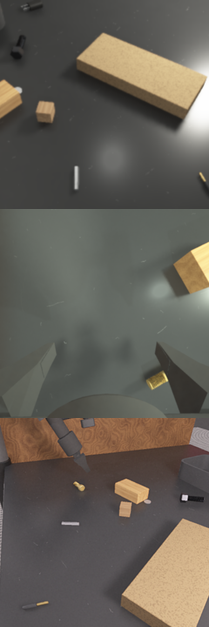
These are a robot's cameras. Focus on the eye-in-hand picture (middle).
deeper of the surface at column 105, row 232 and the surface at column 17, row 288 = The surface at column 105, row 232.
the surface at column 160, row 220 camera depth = 19 centimetres.
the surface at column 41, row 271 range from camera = 16 centimetres.
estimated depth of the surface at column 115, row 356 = 16 centimetres.
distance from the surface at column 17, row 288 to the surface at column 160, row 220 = 22 centimetres.
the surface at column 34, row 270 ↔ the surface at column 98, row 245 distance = 9 centimetres.
